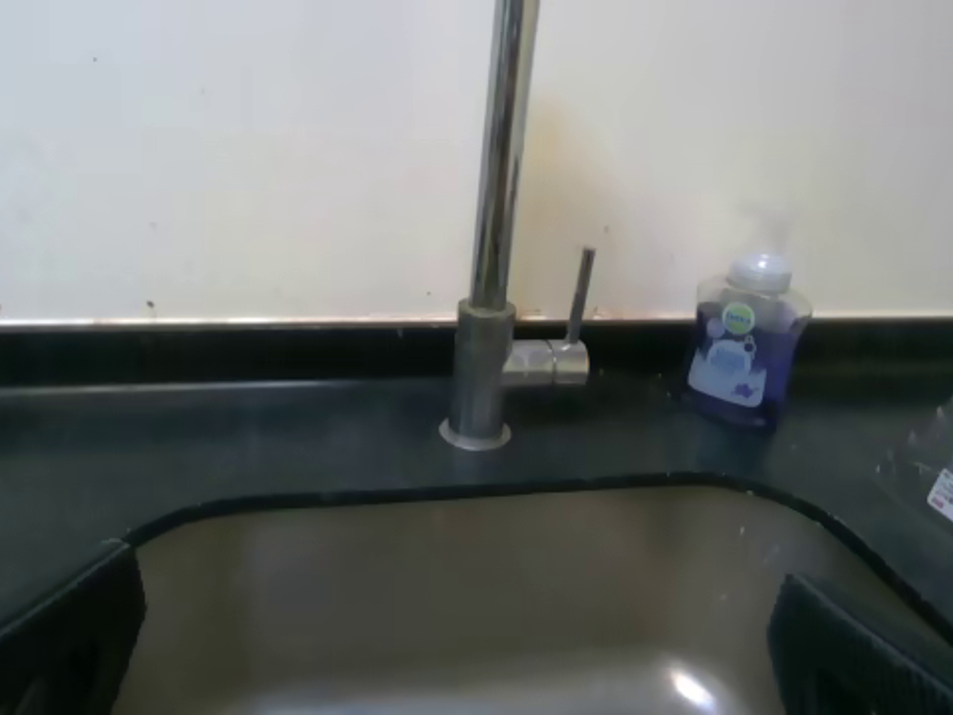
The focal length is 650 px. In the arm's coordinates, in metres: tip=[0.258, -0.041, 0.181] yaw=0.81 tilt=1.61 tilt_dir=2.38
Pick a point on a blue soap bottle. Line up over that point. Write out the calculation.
Blue soap bottle: pixel (747, 340)
Where the gripper would land: below the picture
Offset right in the picture ≈ 0.210 m
Offset up in the picture ≈ 0.363 m
Picture right, in the arm's axes = (cos(yaw), sin(yaw)) = (cos(0.81), sin(0.81)) = (0.689, 0.724)
Picture up, in the arm's axes = (-sin(yaw), cos(yaw)) = (-0.724, 0.689)
Move = offset right × picture right + offset up × picture up = 0.210 × (0.689, 0.724) + 0.363 × (-0.724, 0.689) = (-0.118, 0.402) m
Goal = tip + move = (0.258, -0.041) + (-0.118, 0.402) = (0.140, 0.361) m
Length of the move = √((-0.118)² + 0.402²) = 0.419 m
Lined up before the move (within 0.02 m)? 0.419 ≥ 0.02, so no
